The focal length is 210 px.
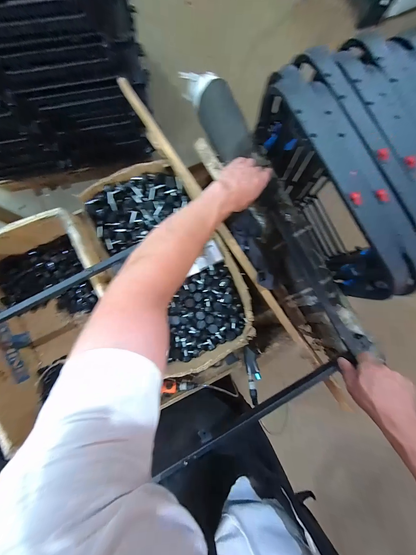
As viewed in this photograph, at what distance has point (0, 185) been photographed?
1.25 meters

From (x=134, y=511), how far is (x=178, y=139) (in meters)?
2.49

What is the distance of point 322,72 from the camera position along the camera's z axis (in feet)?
1.29

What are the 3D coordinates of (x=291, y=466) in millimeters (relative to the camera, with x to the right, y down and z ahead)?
(636, 1442, 1571)

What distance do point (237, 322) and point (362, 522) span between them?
5.591ft

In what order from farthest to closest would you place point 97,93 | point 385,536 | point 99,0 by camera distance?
point 385,536
point 97,93
point 99,0

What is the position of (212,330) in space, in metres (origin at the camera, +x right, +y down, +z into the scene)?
(0.015, 0.168, 0.645)

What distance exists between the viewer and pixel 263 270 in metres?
0.55

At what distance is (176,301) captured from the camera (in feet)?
2.07

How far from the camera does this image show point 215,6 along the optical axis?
149.0 cm

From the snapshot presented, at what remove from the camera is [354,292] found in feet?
1.73

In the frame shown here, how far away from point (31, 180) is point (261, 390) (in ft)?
5.94

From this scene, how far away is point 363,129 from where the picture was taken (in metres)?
0.39

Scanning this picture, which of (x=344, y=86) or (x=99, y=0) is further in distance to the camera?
(x=99, y=0)

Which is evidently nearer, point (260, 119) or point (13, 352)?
point (260, 119)

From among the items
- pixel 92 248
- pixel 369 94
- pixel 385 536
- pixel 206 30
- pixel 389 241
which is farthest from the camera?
pixel 206 30

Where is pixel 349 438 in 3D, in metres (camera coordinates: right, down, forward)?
(0.928, 1.059, 1.351)

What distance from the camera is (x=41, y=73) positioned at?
0.79 m

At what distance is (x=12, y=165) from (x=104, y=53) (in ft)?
2.83

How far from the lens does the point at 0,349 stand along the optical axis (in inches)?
22.03

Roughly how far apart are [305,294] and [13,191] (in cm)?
176.7

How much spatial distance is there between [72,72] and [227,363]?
1282 mm

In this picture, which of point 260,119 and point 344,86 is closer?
point 344,86
